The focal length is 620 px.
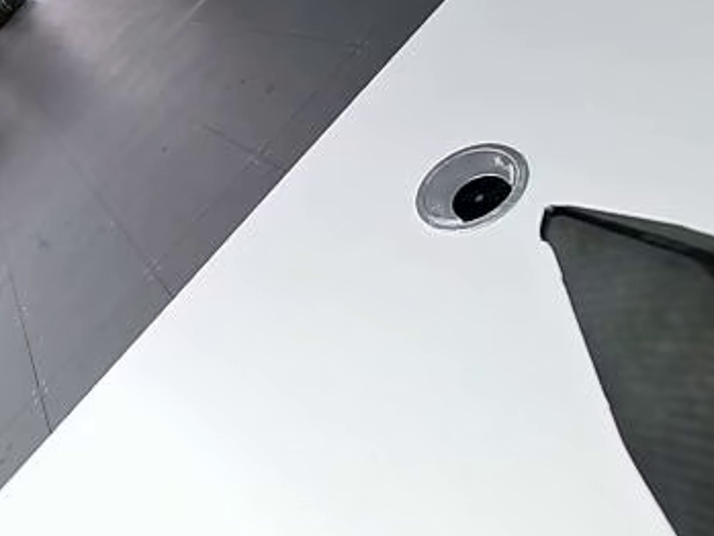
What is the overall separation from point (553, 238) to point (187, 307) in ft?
1.240

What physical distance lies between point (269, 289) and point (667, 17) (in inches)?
11.34

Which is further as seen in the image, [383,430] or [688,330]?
[383,430]

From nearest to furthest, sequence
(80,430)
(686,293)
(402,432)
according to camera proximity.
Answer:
(686,293) → (402,432) → (80,430)

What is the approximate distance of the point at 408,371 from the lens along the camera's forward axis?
31.8 cm

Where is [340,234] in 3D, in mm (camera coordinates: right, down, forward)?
(-11, -22, 404)

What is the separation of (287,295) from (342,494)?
13.6cm

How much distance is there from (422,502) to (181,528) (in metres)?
0.140

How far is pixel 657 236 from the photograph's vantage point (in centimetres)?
7.4

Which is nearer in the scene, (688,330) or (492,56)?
(688,330)

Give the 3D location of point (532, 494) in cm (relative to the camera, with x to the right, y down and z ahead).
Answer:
(6.6, 8.6, 25.4)

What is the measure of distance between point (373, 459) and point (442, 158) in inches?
7.50

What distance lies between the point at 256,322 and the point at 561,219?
31.8cm

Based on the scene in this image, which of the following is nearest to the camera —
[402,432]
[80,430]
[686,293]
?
[686,293]

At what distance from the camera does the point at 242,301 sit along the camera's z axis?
1.365 feet

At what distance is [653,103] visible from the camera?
0.335 metres

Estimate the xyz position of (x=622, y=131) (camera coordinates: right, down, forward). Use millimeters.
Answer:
(137, -72, 335)

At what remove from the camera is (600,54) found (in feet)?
1.240

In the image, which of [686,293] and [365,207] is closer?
[686,293]

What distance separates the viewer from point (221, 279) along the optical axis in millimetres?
442

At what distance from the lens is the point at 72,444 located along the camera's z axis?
42.2 centimetres

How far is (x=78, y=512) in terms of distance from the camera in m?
0.381

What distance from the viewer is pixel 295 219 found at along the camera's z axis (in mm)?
438
